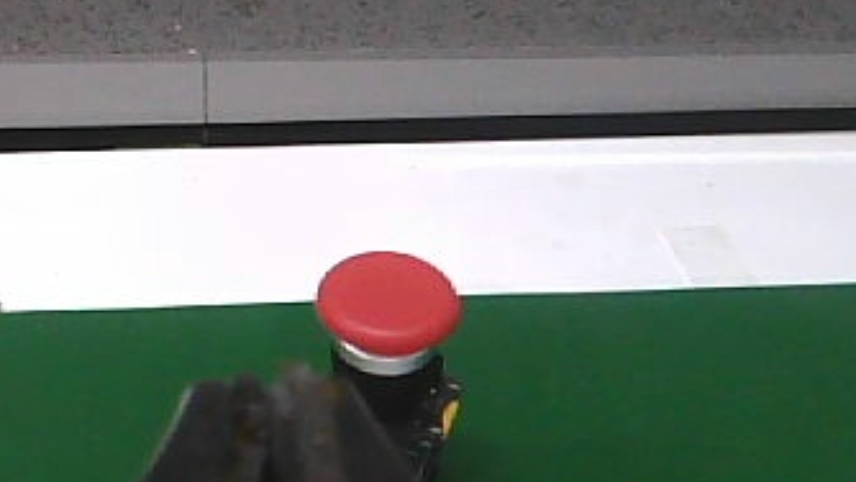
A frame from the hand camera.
[request] width of the red button at [393, 306]? Give it in metres. Leave out the unit.
[reply] 0.037
[request] Quick check: how far is the red button at [393, 306] from the green conveyor belt at [795, 475]? Give it in metres. Leave out the unit.
[reply] 0.142
